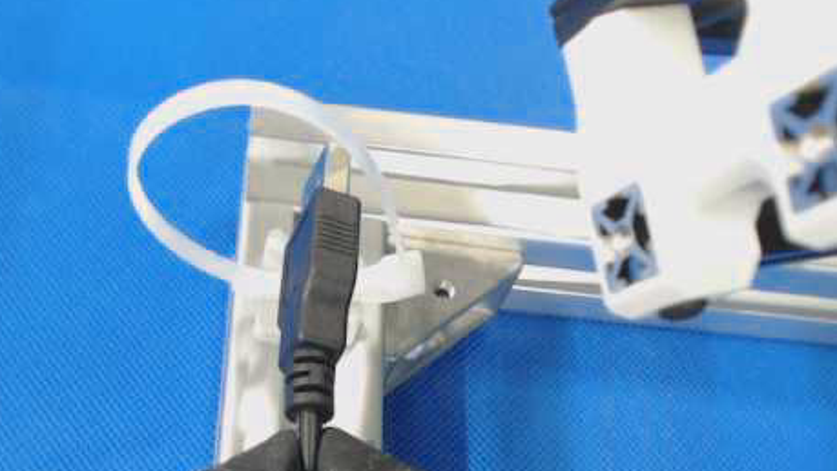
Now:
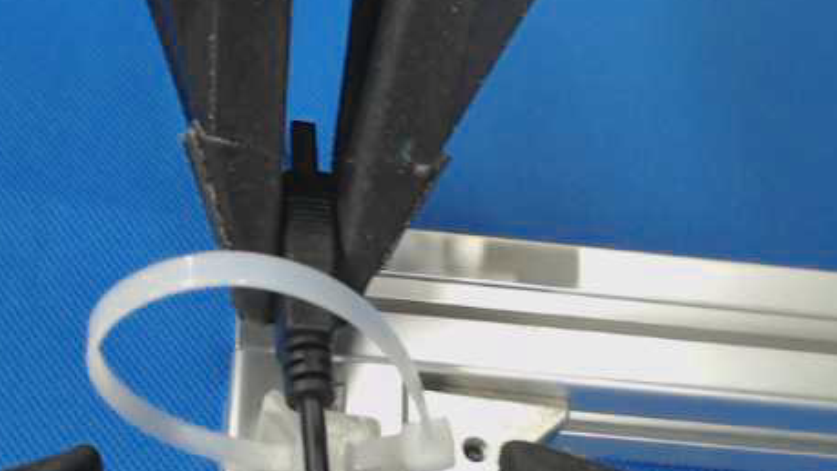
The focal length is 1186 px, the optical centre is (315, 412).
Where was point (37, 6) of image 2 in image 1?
out of view
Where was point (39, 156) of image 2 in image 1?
[70, 56]
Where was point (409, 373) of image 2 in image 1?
[386, 199]
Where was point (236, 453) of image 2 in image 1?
[245, 277]
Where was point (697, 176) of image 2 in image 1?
hidden
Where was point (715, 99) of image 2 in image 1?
hidden
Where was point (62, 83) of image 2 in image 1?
out of view
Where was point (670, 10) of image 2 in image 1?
out of view
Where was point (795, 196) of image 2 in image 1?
hidden
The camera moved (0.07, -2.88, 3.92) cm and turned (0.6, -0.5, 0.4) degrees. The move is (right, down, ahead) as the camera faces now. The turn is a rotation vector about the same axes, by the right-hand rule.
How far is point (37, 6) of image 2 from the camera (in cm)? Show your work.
Same point in image 1: out of view, so can't triangulate
Estimated depth ~ 26.9 cm
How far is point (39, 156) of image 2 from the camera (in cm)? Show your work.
Same point in image 1: (70, 56)
Lens distortion: small
Corrected for the turn = (70, 56) rotated by (-0.6, 0.5, -0.4) degrees = (79, 72)
Shift in y = 72 - 156 = -84 px
Pixels from centre = 72 - 412 = -340 px
Depth = (focal length * move down - pixels from centre * move ahead) / shift = (1186 * (-2.88) - (-340) * 3.92) / (-84) = (-3415.68 - (-1332.8)) / (-84) = -2082.88 / (-84) = 24.8 cm
